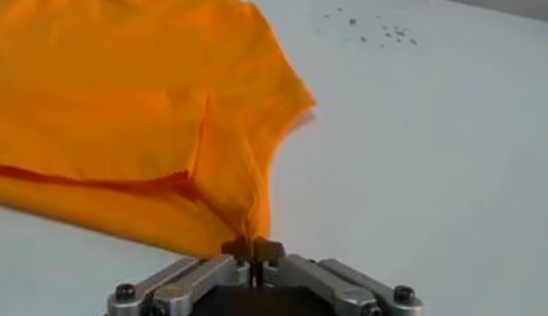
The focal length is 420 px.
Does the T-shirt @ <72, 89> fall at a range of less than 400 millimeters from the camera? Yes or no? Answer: Yes
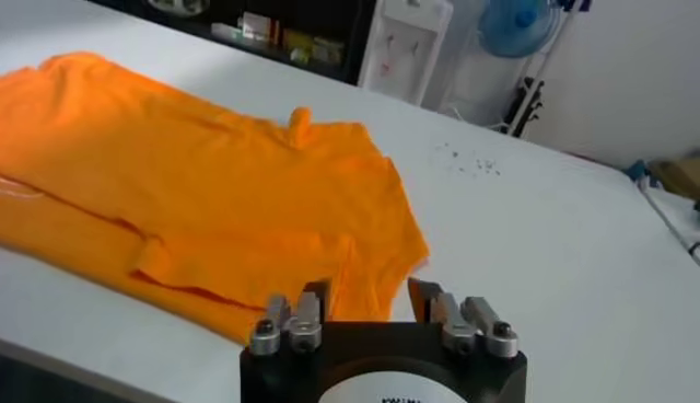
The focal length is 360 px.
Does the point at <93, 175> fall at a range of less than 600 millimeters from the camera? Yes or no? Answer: Yes
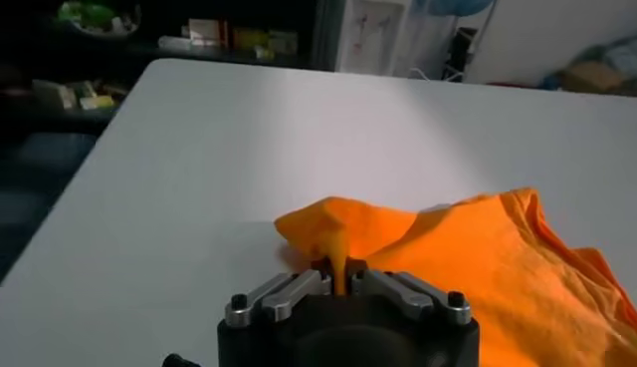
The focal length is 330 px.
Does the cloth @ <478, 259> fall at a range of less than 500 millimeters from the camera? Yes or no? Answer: Yes
